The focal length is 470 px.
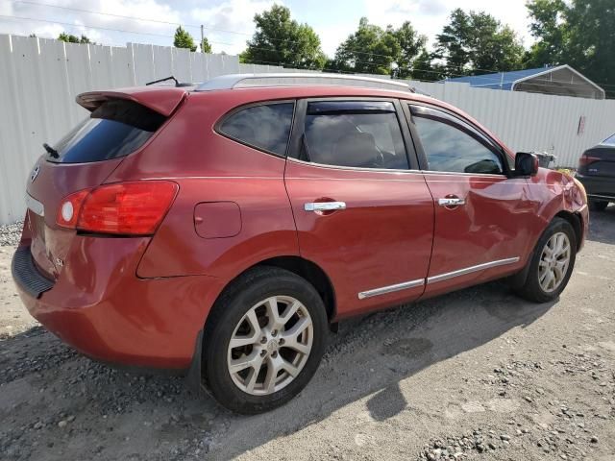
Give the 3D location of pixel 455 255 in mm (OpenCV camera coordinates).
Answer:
(1048, 180, 3352)

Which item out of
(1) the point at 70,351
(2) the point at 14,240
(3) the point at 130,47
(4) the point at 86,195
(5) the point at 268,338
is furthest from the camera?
(3) the point at 130,47

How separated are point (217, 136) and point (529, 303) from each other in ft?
10.7

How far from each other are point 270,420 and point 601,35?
2135 inches

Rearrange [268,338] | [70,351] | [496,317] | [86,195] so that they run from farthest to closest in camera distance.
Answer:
[496,317], [70,351], [268,338], [86,195]

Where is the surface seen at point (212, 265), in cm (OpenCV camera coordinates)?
(-45, 16, 223)

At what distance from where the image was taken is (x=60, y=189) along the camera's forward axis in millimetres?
2268

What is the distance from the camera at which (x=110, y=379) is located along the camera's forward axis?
2.90 meters

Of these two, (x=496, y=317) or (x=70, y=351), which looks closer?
(x=70, y=351)

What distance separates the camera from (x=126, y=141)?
2.28m

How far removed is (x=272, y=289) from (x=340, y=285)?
488 millimetres

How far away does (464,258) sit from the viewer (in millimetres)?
3424

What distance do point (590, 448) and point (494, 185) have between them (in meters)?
1.87

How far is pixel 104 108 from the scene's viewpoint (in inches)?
104

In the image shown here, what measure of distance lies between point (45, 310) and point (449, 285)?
8.37 feet

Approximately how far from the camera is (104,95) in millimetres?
2586

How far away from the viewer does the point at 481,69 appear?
58.9 metres

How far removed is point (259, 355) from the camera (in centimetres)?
252

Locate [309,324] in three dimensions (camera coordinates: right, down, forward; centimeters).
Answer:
(1, 53, 266)

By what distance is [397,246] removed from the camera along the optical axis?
297cm

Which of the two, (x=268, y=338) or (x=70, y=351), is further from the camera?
(x=70, y=351)

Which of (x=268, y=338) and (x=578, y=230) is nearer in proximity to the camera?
(x=268, y=338)

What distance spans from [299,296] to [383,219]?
0.72 meters
